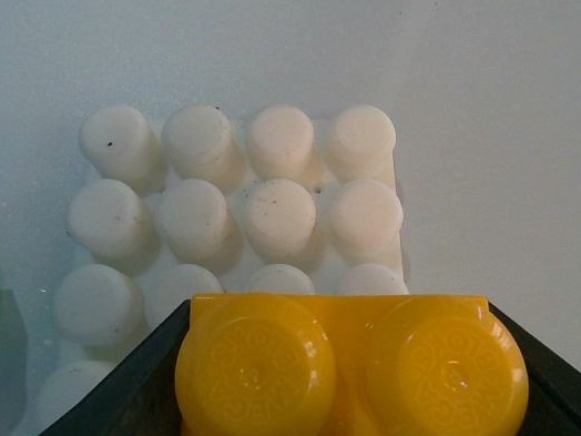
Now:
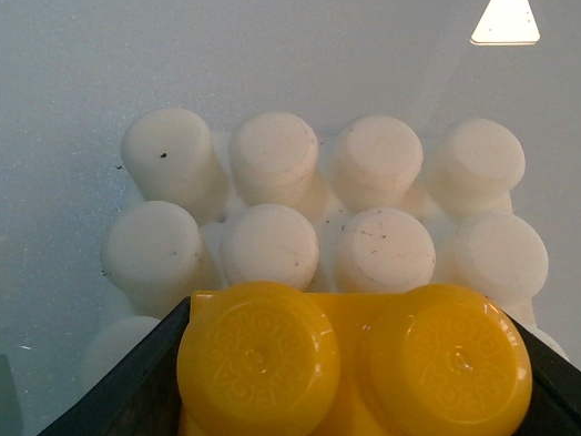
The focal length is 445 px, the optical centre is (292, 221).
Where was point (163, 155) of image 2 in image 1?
[109, 144]
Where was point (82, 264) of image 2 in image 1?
[62, 224]
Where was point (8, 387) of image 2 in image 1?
[13, 313]
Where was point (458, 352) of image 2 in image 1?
moved
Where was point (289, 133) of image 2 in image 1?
[207, 122]
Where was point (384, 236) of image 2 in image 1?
[273, 202]
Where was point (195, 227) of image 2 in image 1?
[135, 198]
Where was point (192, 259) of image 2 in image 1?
[132, 221]
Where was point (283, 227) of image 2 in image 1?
[199, 197]
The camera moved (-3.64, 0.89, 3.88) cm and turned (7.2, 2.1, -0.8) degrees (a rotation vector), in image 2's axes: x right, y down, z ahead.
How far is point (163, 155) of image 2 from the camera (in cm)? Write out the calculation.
Match in image 1: (109, 144)
Lens distortion: small
Corrected for the turn = (109, 144) rotated by (-7.2, -2.1, 0.8) degrees = (93, 197)
Shift in x = 93 − 163 = -70 px
Pixels from centre = 93 − 292 = -199 px
Depth = (focal length × move right − pixels from centre × move ahead) ÷ shift = (445 × (-3.64) − (-199) × 3.88) ÷ (-70) = (-1619.8 − (-772.12)) ÷ (-70) = -847.68 ÷ (-70) = 12.1 cm
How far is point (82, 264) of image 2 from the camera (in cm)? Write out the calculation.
Match in image 1: (62, 224)
Lens distortion: small
Corrected for the turn = (62, 224) rotated by (-7.2, -2.1, 0.8) degrees = (38, 277)
Shift in x = 38 − 82 = -44 px
Pixels from centre = 38 − 292 = -254 px
Depth = (focal length × move right − pixels from centre × move ahead) ÷ shift = (445 × (-3.64) − (-254) × 3.88) ÷ (-44) = (-1619.8 − (-985.52)) ÷ (-44) = -634.28 ÷ (-44) = 14.4 cm
